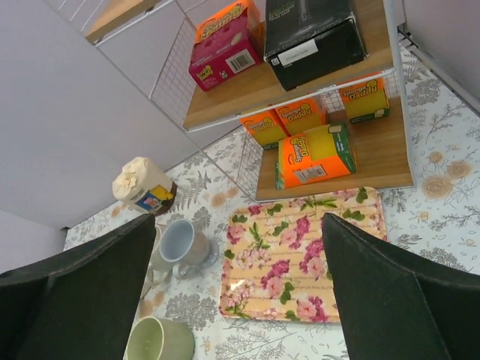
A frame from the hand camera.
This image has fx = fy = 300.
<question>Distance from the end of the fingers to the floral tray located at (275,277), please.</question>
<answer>401 mm</answer>
